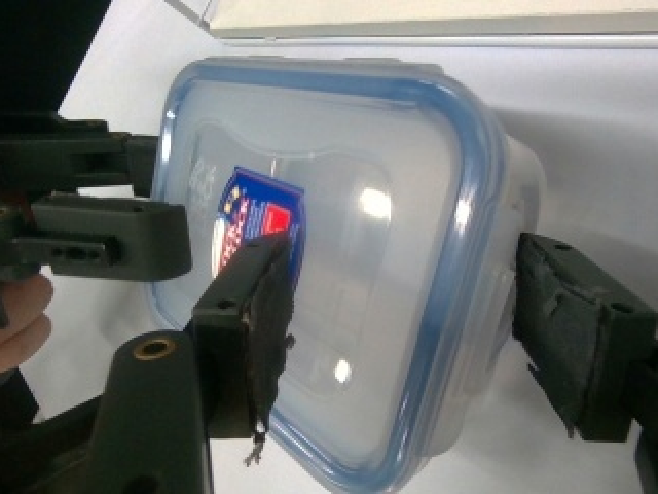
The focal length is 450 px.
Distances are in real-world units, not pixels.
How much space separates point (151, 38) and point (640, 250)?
0.371m

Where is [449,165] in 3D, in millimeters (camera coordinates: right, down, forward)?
(21, -14, 77)

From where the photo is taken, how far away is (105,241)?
12.5 cm

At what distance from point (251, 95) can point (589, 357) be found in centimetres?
9.8

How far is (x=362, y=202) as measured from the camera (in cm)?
8.9

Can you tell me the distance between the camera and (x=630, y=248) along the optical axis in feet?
0.381

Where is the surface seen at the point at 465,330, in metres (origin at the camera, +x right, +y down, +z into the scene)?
(0.025, 0.015, 0.081)

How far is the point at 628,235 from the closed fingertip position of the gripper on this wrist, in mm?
67

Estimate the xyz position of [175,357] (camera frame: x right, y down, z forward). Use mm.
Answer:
(-22, 16, 65)

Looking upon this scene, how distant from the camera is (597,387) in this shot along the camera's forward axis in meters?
0.069

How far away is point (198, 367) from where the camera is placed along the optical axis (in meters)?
0.071

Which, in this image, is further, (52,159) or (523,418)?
(52,159)

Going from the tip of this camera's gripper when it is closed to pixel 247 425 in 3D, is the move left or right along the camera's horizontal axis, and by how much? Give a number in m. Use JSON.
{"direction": "left", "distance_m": 0.029}

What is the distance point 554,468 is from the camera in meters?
0.113

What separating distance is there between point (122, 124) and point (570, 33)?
1.026 ft

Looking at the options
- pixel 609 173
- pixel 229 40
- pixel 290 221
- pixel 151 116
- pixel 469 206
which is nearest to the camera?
pixel 469 206

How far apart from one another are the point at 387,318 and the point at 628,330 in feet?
0.130

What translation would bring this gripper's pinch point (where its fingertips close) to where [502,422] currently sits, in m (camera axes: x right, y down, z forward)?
(0.034, 0.042, 0.013)

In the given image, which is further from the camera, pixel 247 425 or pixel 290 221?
pixel 290 221

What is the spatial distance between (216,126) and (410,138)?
0.233ft

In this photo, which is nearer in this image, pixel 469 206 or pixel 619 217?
pixel 469 206

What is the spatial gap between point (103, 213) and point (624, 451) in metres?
0.145

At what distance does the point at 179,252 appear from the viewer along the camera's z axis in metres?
0.133

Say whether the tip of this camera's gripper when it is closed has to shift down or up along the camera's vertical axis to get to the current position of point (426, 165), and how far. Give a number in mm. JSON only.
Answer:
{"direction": "up", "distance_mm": 23}

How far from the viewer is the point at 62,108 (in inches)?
17.38

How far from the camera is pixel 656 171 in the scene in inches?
4.59

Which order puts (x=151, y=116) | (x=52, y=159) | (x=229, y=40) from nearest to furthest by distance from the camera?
1. (x=52, y=159)
2. (x=229, y=40)
3. (x=151, y=116)
